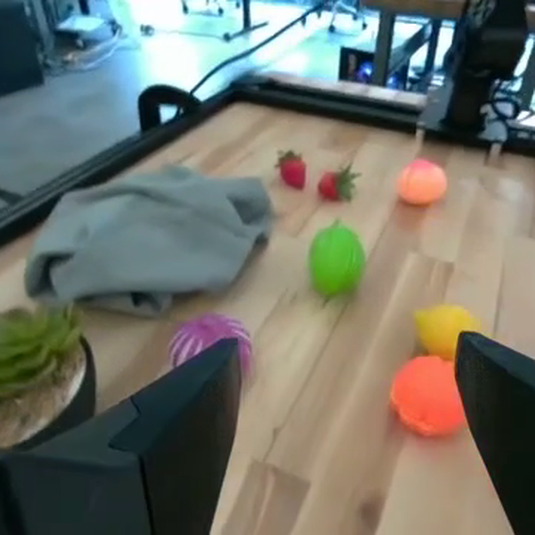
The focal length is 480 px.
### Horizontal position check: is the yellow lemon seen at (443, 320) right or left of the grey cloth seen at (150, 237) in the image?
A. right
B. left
A

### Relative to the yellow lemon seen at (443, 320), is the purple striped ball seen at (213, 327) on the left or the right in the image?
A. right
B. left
B

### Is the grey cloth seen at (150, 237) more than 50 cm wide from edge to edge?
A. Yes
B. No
B

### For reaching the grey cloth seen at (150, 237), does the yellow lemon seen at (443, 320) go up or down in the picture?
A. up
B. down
A

